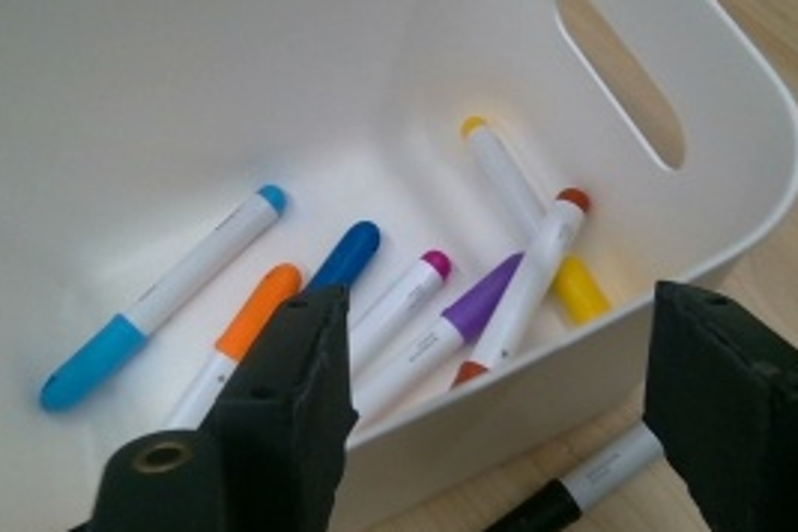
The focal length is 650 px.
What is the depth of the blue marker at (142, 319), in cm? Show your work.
Actual size ≈ 13.4 cm
Edges: (45, 407), (283, 193)
Size in pixels = √((283 − 45)² + (407 − 193)²) = 320 px
Depth = focal length × actual size / size in pixels = 650 × 13.4 / 320 = 27.2 cm
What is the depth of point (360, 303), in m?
0.292
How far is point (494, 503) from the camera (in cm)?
25.4
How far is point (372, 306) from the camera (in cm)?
28.7
